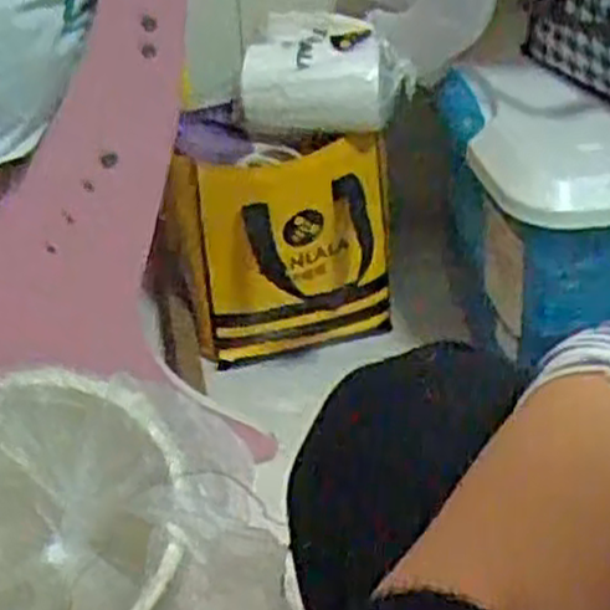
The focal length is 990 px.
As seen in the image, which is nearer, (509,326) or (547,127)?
(547,127)

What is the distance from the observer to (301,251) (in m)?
1.042

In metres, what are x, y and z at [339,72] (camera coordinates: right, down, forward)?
(0.034, -0.227, 0.952)

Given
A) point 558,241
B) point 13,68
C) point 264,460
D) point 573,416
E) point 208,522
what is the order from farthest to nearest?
point 264,460, point 558,241, point 13,68, point 208,522, point 573,416

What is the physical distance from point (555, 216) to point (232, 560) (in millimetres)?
418

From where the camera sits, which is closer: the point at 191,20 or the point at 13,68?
the point at 13,68

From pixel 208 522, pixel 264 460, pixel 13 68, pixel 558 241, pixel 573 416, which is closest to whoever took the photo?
pixel 573 416

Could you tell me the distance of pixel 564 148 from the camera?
858 millimetres

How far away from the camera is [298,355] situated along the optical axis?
1133mm

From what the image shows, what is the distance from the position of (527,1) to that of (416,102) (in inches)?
5.76

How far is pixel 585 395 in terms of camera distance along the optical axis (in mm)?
319

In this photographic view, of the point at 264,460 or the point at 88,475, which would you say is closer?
the point at 88,475

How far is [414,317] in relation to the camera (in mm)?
1142

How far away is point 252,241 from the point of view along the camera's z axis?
1004 millimetres

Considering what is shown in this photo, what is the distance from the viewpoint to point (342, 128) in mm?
1001

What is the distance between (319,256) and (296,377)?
17.4cm

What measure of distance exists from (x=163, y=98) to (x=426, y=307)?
47.2cm

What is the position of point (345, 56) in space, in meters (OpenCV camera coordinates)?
(0.039, -0.237, 0.931)

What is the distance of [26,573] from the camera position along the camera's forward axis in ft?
2.387

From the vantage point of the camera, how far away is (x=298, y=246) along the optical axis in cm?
103.8

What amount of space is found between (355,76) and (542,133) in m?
0.188

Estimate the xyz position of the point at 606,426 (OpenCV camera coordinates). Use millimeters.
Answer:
(95, 38, 315)

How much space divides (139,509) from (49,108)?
28.5 centimetres
